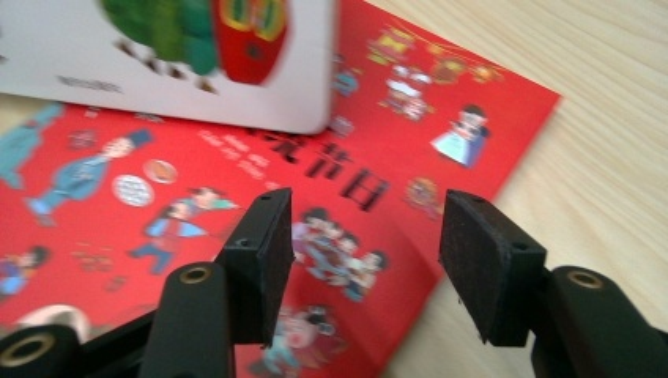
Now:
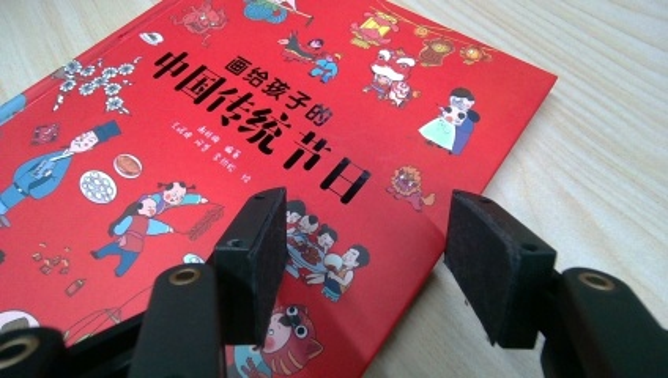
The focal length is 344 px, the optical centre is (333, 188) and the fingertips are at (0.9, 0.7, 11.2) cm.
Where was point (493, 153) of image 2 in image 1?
[502, 166]
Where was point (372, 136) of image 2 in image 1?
[390, 148]
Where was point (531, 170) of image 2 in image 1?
[536, 183]
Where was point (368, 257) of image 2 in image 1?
[386, 261]
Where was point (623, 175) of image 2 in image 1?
[621, 190]
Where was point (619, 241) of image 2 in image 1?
[618, 252]
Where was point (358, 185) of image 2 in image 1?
[377, 194]
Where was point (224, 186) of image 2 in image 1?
[252, 193]
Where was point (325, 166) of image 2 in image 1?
[346, 175]
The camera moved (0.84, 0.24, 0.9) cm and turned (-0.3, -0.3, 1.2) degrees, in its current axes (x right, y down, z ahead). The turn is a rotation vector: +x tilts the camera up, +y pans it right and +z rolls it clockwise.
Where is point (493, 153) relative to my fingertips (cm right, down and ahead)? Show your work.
Same point in image 1: (502, 166)
Lens distortion: small
Corrected for the turn = (502, 166) rotated by (0.3, 0.3, -1.2) degrees = (504, 161)
Shift in x = 504 - 493 = 11 px
Pixels from centre = 504 - 333 = 171 px
Depth = (focal length * move right - pixels from centre * move ahead) / shift = (344 * 0.84 - 171 * 0.9) / 11 = (288.96 - 153.9) / 11 = 135.06 / 11 = 12.3 cm
Right of the camera = (x - centre x) * depth / focal length = (493 - 333) * 12.3 / 344 = 5.7 cm
Down from the camera = (y - centre y) * depth / focal length = (153 - 188) * 12.3 / 344 = -1.3 cm
Offset = (right, down, depth) - fingertips = (5.7, -1.3, 12.3) - (0.9, 0.7, 11.2) = (4.8, -2.0, 1.1) cm
Between the fingers? no
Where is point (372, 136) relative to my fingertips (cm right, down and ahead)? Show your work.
Same point in image 1: (390, 148)
Lens distortion: small
Corrected for the turn = (390, 148) rotated by (0.3, 0.3, -1.2) degrees = (391, 145)
Shift in x = 391 - 372 = 19 px
Pixels from centre = 391 - 333 = 58 px
Depth = (focal length * move right - pixels from centre * move ahead) / shift = (344 * 0.84 - 58 * 0.9) / 19 = (288.96 - 52.2) / 19 = 236.76 / 19 = 12.5 cm
Right of the camera = (x - centre x) * depth / focal length = (372 - 333) * 12.5 / 344 = 1.4 cm
Down from the camera = (y - centre y) * depth / focal length = (136 - 188) * 12.5 / 344 = -1.9 cm
Offset = (right, down, depth) - fingertips = (1.4, -1.9, 12.5) - (0.9, 0.7, 11.2) = (0.5, -2.6, 1.3) cm
Between the fingers? no
